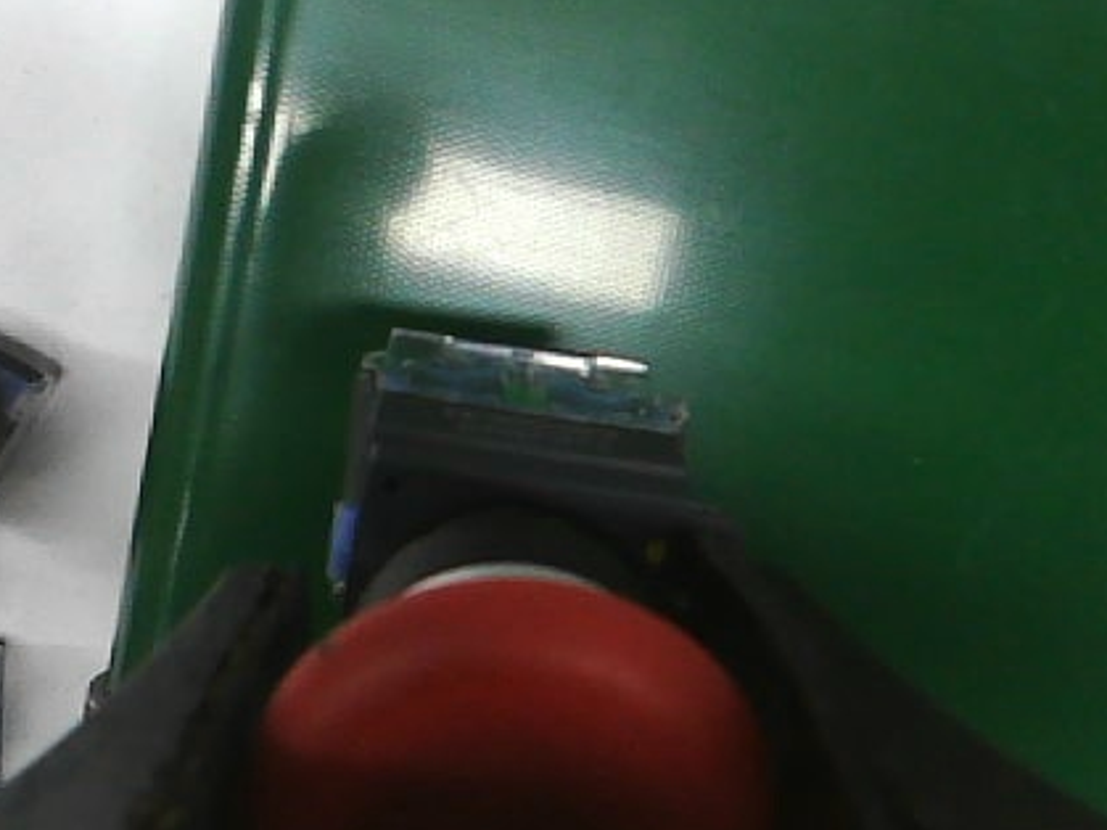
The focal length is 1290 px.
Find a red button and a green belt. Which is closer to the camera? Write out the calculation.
Red button: at (508, 794), depth ~ 9.0 cm
Green belt: at (915, 257), depth ~ 19.5 cm
Depths: 9.0 < 19.5
Answer: red button
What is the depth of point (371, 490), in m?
0.128
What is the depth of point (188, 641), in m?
0.105
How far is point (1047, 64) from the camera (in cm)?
19.3
